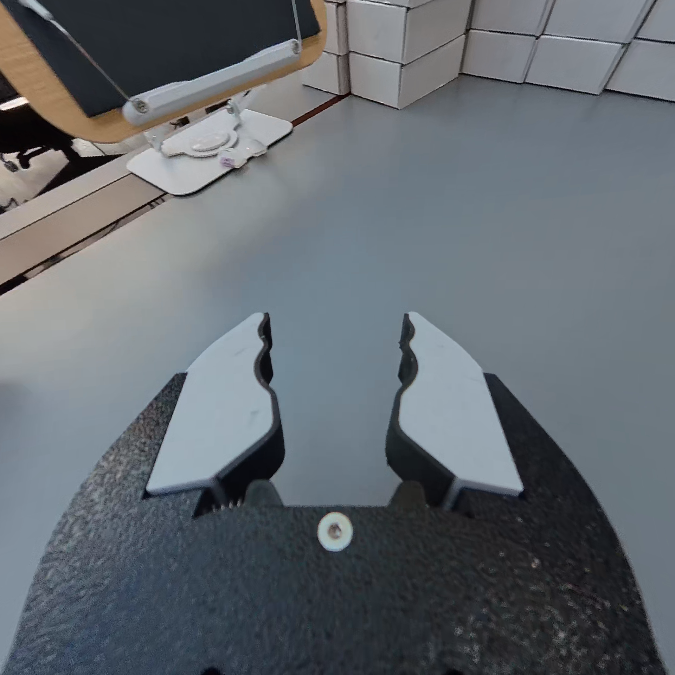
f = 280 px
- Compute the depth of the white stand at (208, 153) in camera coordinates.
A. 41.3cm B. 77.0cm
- A. 41.3cm
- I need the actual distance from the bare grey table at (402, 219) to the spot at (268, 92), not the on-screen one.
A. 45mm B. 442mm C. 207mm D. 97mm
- B. 442mm
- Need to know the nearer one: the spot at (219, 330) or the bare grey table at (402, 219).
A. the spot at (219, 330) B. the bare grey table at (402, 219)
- A. the spot at (219, 330)
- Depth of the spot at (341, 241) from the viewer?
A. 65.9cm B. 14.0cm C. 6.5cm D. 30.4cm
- D. 30.4cm
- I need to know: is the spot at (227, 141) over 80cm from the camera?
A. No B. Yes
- A. No
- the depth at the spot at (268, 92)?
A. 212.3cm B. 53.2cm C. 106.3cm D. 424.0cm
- B. 53.2cm
